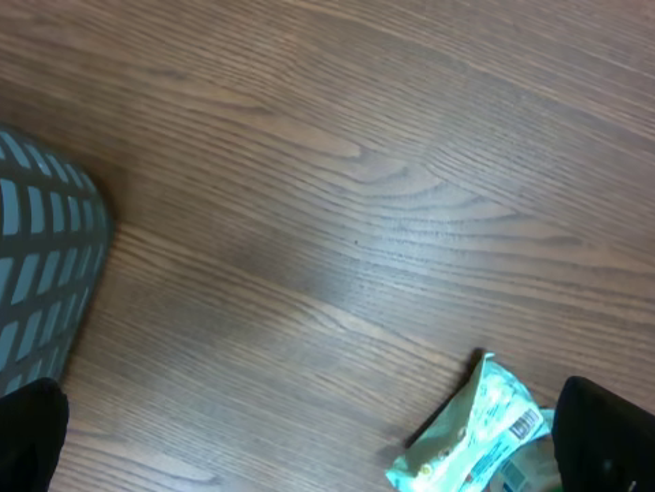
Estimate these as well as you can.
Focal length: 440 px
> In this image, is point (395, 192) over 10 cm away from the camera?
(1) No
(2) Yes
(2) Yes
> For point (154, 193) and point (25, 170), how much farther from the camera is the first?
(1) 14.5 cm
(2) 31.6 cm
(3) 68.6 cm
(1) 14.5 cm
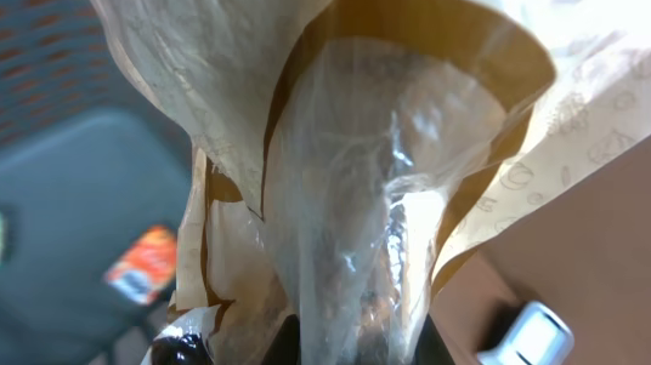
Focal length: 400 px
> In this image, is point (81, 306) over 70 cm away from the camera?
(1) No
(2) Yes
(1) No
